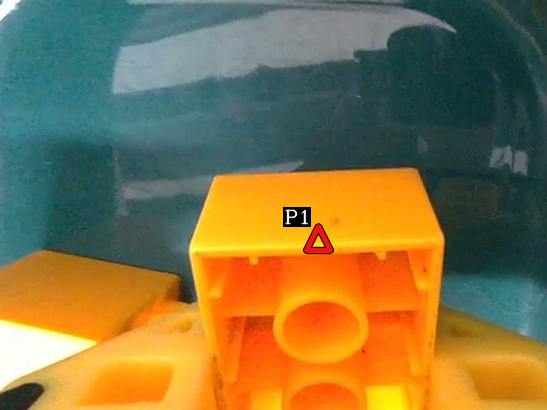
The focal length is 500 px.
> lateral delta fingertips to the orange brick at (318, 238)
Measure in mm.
Seen from the wrist camera, the orange brick at (318, 238) is offset from the fingertips by 1 millimetre to the left.
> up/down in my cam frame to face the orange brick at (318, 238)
In my own camera frame, to point at the orange brick at (318, 238) I have to go up.
